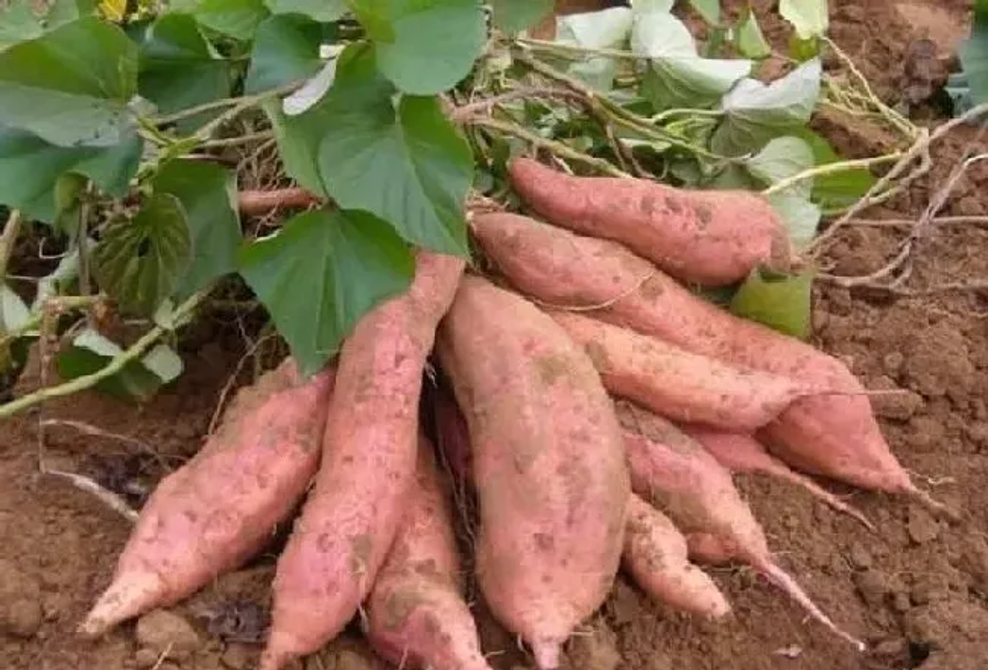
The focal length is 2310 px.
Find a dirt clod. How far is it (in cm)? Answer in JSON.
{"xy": [167, 634], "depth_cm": 91.9}
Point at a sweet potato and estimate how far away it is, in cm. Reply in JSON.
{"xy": [704, 333], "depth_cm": 106.0}
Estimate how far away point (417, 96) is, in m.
0.945
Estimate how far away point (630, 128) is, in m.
1.138
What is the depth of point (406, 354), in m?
0.983
